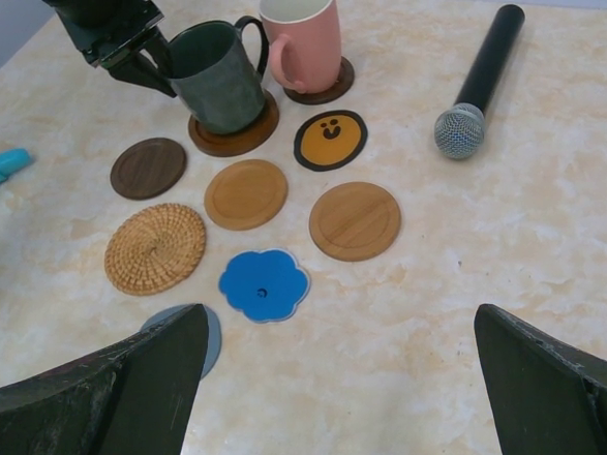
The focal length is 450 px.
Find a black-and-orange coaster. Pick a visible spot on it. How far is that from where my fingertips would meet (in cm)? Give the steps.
Where the fingertips would meet: at (341, 313), depth: about 14.9 cm
Black-and-orange coaster: at (332, 133), depth: about 50.7 cm
Ahead = object depth - fingertip depth = 50.7 - 14.9 = 35.8 cm
Right of the fingertips: about -1.9 cm
Down from the fingertips: about -15.4 cm
Distance = sqrt(ahead^2 + right^2 + down^2) = sqrt(35.8^2 + (-1.9)^2 + (-15.4)^2) = 39.0 cm
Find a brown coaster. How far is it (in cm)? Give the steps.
Pixel: (156, 247)
Edges: (108, 277), (202, 221)
Apparent size = sqrt((202 - 108)^2 + (277 - 221)^2) = 109 px
Real size: about 10.7 cm
Depth = focal length * real size / apparent size = 450 * 10.7 / 109 = 44.2 cm
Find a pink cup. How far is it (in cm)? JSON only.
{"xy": [302, 23], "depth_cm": 44.6}
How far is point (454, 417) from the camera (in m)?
0.343
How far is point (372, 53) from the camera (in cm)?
57.2
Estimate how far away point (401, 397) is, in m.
0.356
